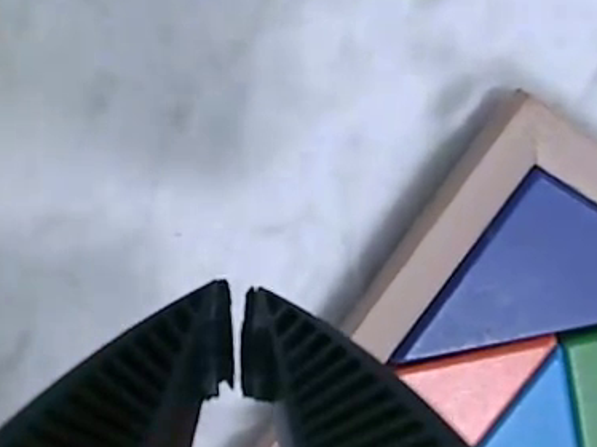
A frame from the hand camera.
What's the depth of the light blue triangle at [533, 441] in this frame?
15.6 centimeters
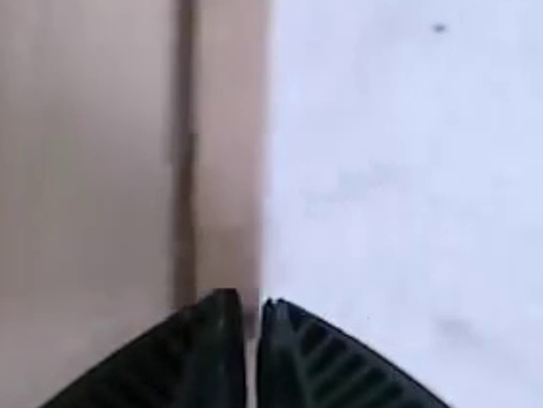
What's the depth of point [410, 289] in this frame?
14.6 centimeters
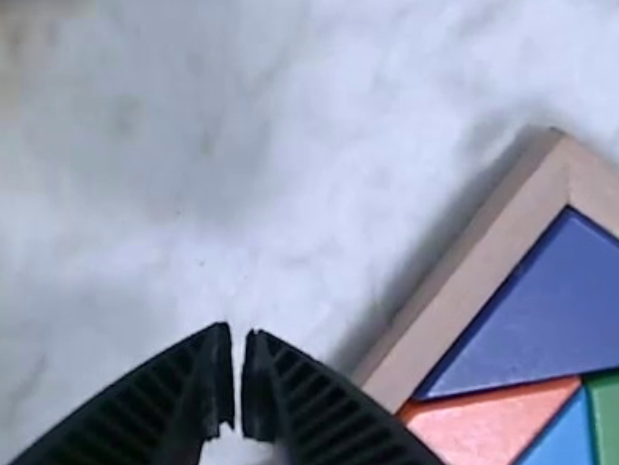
What's the depth of the wooden tray at [467, 284] in this frame?
14.1 centimeters
